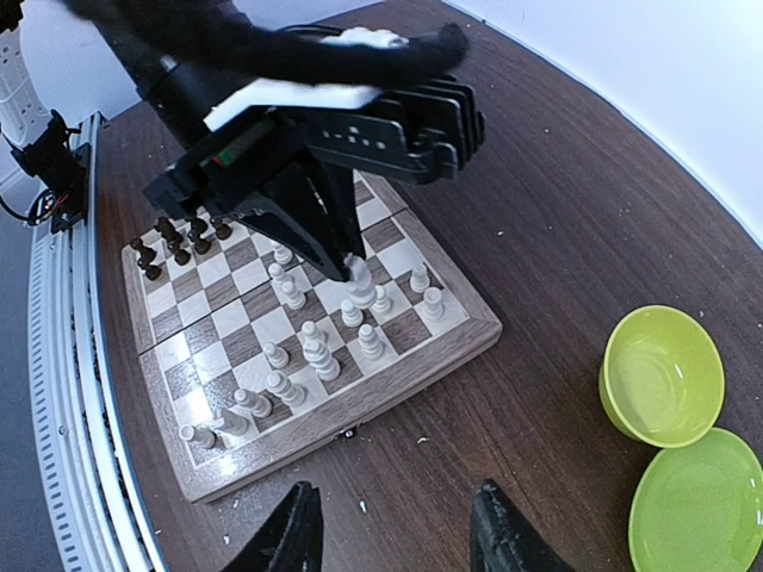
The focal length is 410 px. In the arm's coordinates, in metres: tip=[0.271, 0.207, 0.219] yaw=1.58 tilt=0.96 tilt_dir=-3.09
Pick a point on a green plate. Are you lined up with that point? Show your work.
Green plate: at (698, 501)
Spot straight below the gripper: (409, 503)
Error right in the picture ≈ 0.242 m
Error up in the picture ≈ -0.035 m
Picture right, in the arm's axes = (cos(yaw), sin(yaw)) = (cos(1.58), sin(1.58)) = (-0.009, 1.000)
Picture up, in the arm's axes = (-sin(yaw), cos(yaw)) = (-1.000, -0.009)
Move = error right × picture right + error up × picture up = 0.242 × (-0.009, 1.000) + (-0.035) × (-1.000, -0.009) = (0.033, 0.242) m
Goal = tip + move = (0.271, 0.207) + (0.033, 0.242) = (0.304, 0.449) m
Distance to move = √(0.033² + 0.242²) = 0.244 m
Lined up (within 0.02 m)? 0.244 ≥ 0.02, so no
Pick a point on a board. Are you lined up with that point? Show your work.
Board: at (358, 405)
Spot straight below the gripper: (409, 503)
Error right in the picture ≈ -0.036 m
Error up in the picture ≈ 0.072 m
Picture right, in the arm's axes = (cos(yaw), sin(yaw)) = (cos(1.58), sin(1.58)) = (-0.009, 1.000)
Picture up, in the arm's axes = (-sin(yaw), cos(yaw)) = (-1.000, -0.009)
Move = error right × picture right + error up × picture up = -0.036 × (-0.009, 1.000) + 0.072 × (-1.000, -0.009) = (-0.072, -0.037) m
Goal = tip + move = (0.271, 0.207) + (-0.072, -0.037) = (0.199, 0.170) m
Distance to move = √((-0.072)² + (-0.037)²) = 0.081 m
Lined up (within 0.02 m)? 0.081 ≥ 0.02, so no
